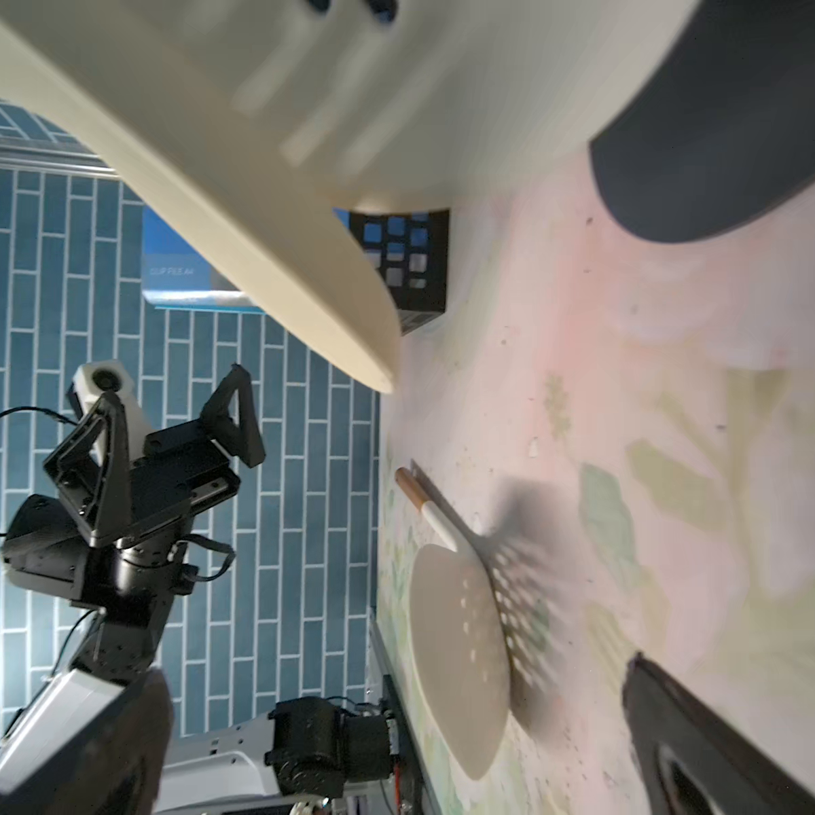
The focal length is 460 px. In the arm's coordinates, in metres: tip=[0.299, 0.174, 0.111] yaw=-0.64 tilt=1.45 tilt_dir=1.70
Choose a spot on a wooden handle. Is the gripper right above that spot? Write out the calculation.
Wooden handle: at (404, 477)
Going straight down, the gripper lands at: (806, 673)
Gap right in the picture ≈ -0.373 m
Gap up in the picture ≈ 0.125 m
Picture right, in the arm's axes = (cos(yaw), sin(yaw)) = (cos(-0.64), sin(-0.64)) = (0.802, -0.597)
Picture up, in the arm's axes = (-sin(yaw), cos(yaw)) = (0.597, 0.802)
Move = gap right × picture right + gap up × picture up = -0.373 × (0.802, -0.597) + 0.125 × (0.597, 0.802) = (-0.225, 0.323) m
Goal = tip + move = (0.299, 0.174) + (-0.225, 0.323) = (0.074, 0.497) m
Length of the move = √((-0.225)² + 0.323²) = 0.394 m
Lined up (within 0.02 m)? 0.394 ≥ 0.02, so no
